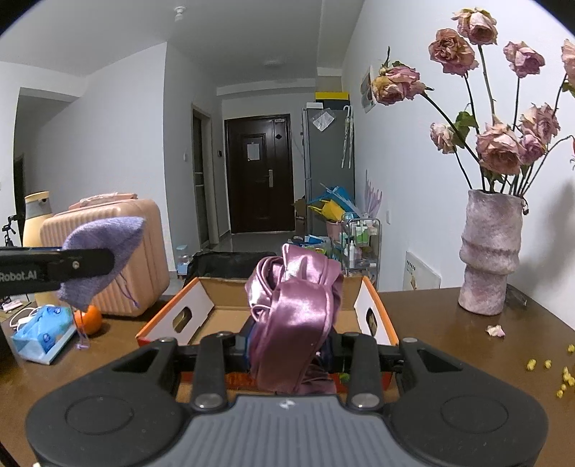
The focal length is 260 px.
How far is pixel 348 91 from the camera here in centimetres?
262.6

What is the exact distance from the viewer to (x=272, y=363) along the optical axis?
9.5 cm

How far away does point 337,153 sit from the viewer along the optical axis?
9.127ft

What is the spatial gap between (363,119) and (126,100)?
254.2 cm

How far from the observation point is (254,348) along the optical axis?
3.75 inches

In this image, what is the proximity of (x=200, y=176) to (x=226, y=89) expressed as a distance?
1740mm

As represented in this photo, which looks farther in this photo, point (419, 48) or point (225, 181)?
point (225, 181)

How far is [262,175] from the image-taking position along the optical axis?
4607mm

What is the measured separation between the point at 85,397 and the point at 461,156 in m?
1.087

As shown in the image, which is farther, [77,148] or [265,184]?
[265,184]

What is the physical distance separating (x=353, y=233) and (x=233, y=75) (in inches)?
133.64

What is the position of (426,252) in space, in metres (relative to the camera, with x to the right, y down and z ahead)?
(0.668, -0.035, 1.172)

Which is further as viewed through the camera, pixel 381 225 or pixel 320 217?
pixel 320 217

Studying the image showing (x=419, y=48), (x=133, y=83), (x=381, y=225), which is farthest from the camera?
(x=133, y=83)

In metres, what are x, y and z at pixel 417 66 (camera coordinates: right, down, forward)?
(0.638, -0.953, 0.948)

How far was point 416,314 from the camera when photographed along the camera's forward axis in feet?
1.527

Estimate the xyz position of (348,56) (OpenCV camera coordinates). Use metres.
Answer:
(0.694, -2.352, 2.386)

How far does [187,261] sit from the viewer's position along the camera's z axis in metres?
2.900

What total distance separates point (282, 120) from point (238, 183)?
138.8 centimetres

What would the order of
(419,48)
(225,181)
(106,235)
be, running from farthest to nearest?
1. (225,181)
2. (419,48)
3. (106,235)

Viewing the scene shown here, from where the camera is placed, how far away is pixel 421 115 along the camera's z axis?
1057 millimetres

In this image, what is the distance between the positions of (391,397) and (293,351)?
0.769 ft

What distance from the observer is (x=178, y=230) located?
2898 millimetres
